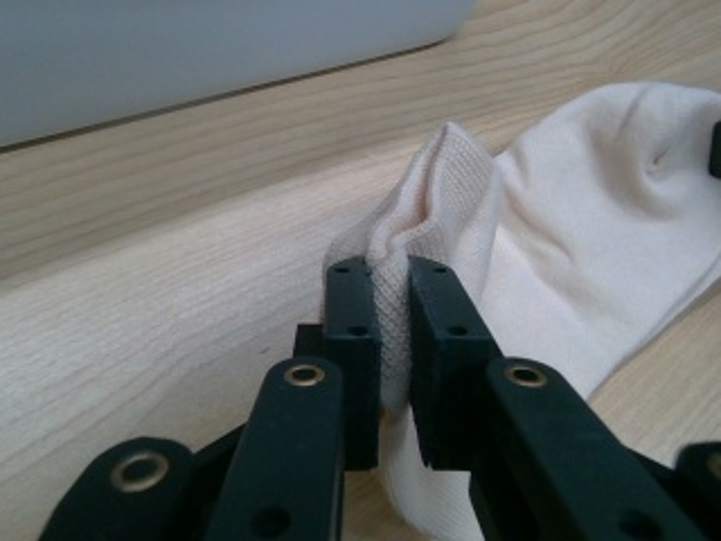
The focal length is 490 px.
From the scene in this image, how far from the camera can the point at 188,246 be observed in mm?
139

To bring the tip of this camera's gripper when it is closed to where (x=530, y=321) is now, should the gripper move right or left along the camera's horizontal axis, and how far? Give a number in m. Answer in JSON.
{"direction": "right", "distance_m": 0.046}

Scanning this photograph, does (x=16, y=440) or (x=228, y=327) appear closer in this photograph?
(x=16, y=440)

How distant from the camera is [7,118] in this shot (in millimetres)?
127

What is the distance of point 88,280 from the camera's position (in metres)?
0.126

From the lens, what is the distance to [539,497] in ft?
0.180

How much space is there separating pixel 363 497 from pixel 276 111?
5.16 inches

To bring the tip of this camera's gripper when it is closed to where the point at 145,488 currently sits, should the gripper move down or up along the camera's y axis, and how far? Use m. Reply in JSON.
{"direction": "down", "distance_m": 0.017}

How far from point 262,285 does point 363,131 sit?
0.256 feet

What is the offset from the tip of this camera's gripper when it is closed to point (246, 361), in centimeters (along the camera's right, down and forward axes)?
(-3.4, 1.6, 1.2)

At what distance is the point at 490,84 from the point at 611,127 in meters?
0.068

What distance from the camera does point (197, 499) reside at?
59mm

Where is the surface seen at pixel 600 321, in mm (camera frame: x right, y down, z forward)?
(75, 16, 156)

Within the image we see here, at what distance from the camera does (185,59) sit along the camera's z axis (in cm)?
14.6

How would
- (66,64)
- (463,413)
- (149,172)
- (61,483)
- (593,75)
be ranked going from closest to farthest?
(463,413) < (61,483) < (66,64) < (149,172) < (593,75)

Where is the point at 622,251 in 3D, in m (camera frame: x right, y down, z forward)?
(0.088, -0.006, 0.169)

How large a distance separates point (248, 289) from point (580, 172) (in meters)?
0.118

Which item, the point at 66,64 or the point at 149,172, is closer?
the point at 66,64

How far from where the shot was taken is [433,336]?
78mm

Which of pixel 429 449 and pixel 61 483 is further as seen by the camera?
pixel 61 483

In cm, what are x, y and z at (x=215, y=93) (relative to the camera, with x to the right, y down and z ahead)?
(-5.0, -6.1, 16.7)

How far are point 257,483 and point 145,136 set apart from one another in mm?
135

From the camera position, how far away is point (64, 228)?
13.1 centimetres

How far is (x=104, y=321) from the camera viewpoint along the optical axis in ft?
0.398

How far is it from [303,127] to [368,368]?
0.122 metres

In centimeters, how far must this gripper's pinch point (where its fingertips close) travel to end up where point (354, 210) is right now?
5.7

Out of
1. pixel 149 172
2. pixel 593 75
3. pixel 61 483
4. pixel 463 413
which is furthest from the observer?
pixel 593 75
